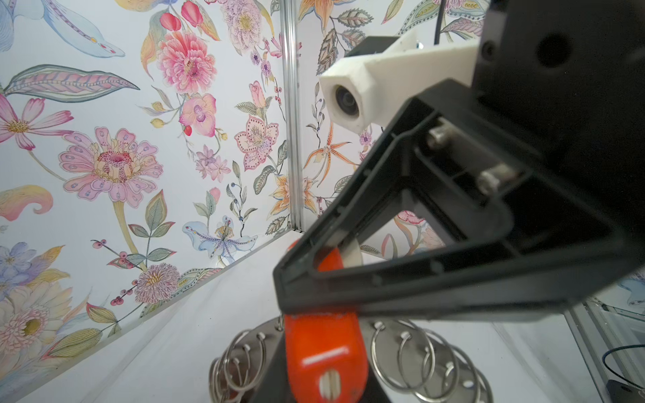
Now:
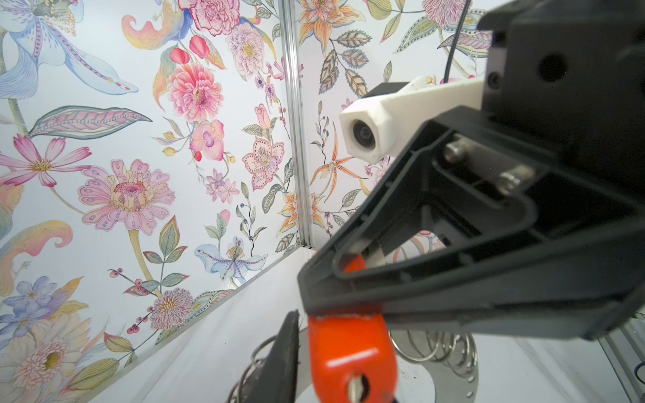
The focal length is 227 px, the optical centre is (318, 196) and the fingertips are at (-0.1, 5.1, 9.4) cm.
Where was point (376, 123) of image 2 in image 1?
[359, 90]
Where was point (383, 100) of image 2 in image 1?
[367, 62]
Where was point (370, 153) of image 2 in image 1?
[354, 122]
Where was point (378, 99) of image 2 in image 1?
[362, 61]
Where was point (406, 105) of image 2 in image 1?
[392, 70]
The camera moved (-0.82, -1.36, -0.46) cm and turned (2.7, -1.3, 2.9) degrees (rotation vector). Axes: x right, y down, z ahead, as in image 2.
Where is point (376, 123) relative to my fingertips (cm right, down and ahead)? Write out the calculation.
Same point in image 1: (359, 90)
Lens distortion: small, but non-square pixels can throw off triangulation
Estimated depth ~ 13.9 cm
Right of the camera ~ 3.5 cm
Down from the camera ~ -4.2 cm
From the fingertips = (right, down, depth) - fingertips = (3.5, -4.2, 13.9) - (-0.1, 5.1, 9.4) = (3.6, -9.3, 4.5) cm
Between the fingers? no
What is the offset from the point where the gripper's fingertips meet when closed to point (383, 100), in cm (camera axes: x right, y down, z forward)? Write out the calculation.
Same point in image 1: (367, 62)
Lens distortion: small
With the camera's turn undone = (367, 62) rotated by (-2.7, 1.3, -2.9) degrees = (365, 73)
Parallax in y = 73 - 100 = -27 px
Pixels from centre = 73 - 196 = -123 px
Depth = (focal length * move down - pixels from centre * move ahead) / parallax = (227 * (-1.36) - (-123) * (-0.46)) / (-27) = (-308.72 - 56.58) / (-27) = -365.3 / (-27) = 13.5 cm
Right of the camera ~ 3.9 cm
Down from the camera ~ -5.3 cm
From the fingertips = (right, down, depth) - fingertips = (3.9, -5.3, 13.5) - (-0.1, 5.1, 9.4) = (4.0, -10.4, 4.1) cm
Between the fingers? no
